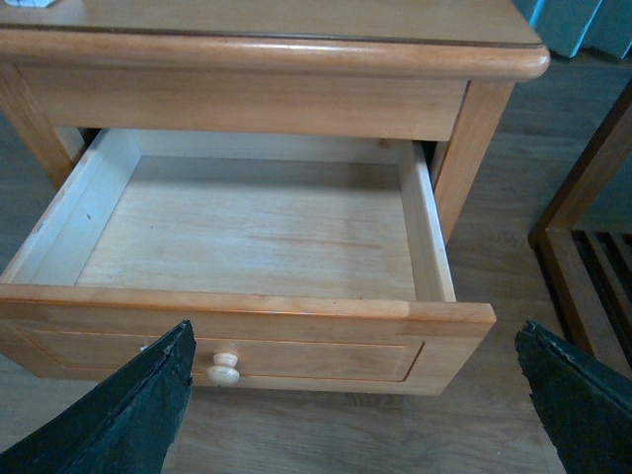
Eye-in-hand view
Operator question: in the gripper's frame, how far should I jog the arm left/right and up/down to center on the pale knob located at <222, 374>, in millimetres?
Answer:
76 mm to the left and 153 mm down.
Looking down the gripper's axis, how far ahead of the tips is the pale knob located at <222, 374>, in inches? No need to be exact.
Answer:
5 in.
